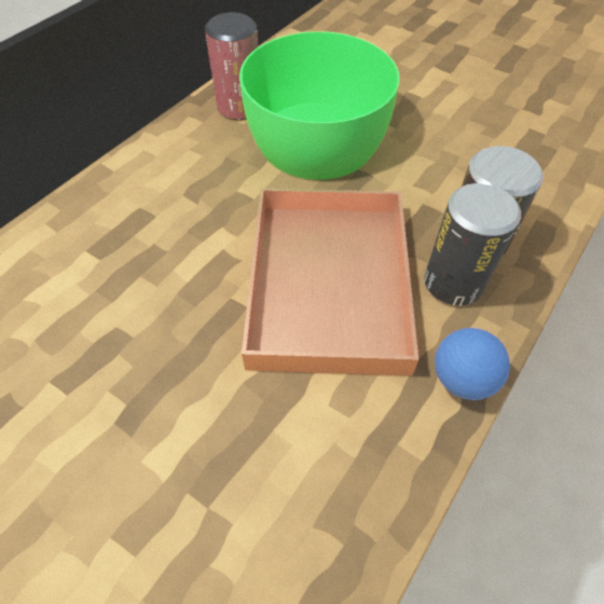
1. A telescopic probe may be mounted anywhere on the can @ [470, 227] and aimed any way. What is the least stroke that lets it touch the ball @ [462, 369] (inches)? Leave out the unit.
2.0
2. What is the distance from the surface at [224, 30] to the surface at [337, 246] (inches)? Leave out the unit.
12.3
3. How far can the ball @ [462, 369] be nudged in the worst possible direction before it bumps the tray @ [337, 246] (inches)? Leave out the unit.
0.6
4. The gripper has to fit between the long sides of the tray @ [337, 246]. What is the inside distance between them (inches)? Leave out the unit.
6.3
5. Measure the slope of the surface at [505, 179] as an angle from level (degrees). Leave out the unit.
0
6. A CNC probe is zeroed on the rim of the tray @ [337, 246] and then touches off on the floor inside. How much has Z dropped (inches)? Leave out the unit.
1.2
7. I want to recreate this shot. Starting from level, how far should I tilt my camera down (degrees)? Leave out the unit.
56
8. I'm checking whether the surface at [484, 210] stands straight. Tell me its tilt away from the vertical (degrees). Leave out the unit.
90
